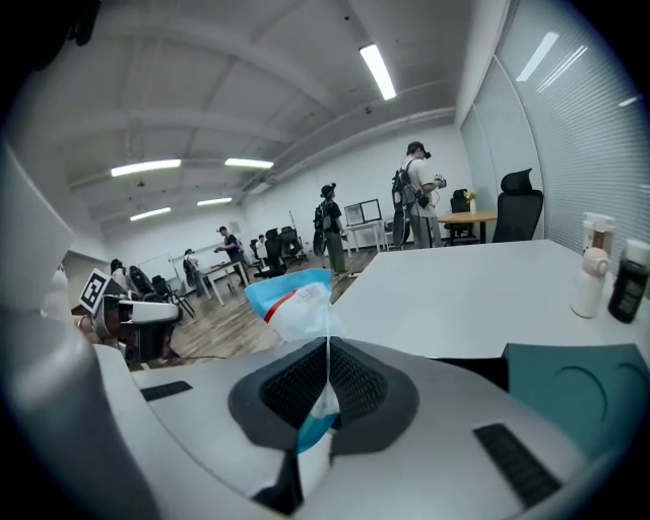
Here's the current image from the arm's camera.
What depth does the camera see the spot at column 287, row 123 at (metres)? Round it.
2.9 metres

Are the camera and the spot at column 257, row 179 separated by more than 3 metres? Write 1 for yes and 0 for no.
1

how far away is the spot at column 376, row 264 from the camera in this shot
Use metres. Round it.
0.7 metres

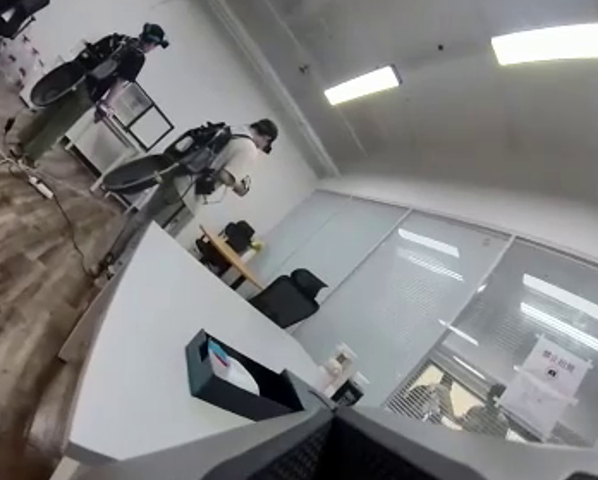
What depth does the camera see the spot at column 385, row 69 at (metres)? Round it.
2.1 metres

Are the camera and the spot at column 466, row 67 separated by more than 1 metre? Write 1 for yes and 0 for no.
1

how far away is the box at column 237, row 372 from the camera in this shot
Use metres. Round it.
0.4 metres

